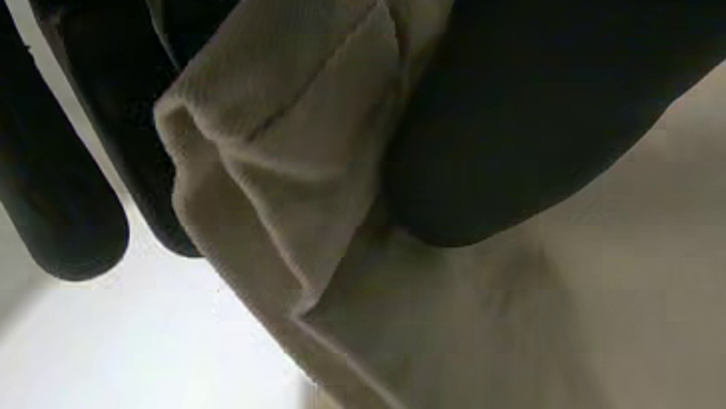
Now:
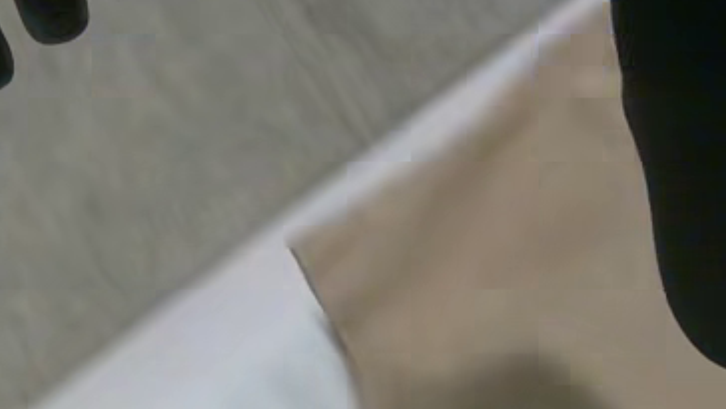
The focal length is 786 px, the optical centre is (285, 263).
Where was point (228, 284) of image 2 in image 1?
[22, 337]
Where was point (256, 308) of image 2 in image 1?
[50, 357]
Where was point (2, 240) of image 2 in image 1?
out of view
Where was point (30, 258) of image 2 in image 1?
out of view
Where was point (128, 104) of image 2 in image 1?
out of view
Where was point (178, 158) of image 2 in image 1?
out of view
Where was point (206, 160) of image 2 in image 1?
out of view
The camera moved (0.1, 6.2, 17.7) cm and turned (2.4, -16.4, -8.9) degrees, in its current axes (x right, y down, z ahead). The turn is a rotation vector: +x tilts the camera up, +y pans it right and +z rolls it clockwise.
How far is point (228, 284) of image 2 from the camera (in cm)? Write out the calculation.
In image 1: (22, 337)
Lens distortion: small
Without the rotation = (22, 337) rotated by (-2.4, 16.4, 8.9) degrees = (245, 343)
Parallax in y = 343 − 284 = 59 px
Pixels from centre = 343 − 263 = 80 px
Depth = (focal length × move down − pixels from centre × move ahead) ÷ parallax = (786 × 6.2 − 80 × 17.7) ÷ 59 = (4873.2 − 1416) ÷ 59 = 3457.2 ÷ 59 = 58.6 cm
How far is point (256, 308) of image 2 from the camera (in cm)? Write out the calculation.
In image 1: (50, 357)
Lens distortion: small
Without the rotation = (50, 357) rotated by (-2.4, 16.4, 8.9) degrees = (267, 367)
Parallax in y = 367 − 308 = 59 px
Pixels from centre = 367 − 263 = 104 px
Depth = (focal length × move down − pixels from centre × move ahead) ÷ parallax = (786 × 6.2 − 104 × 17.7) ÷ 59 = (4873.2 − 1840.8) ÷ 59 = 3032.4 ÷ 59 = 51.4 cm
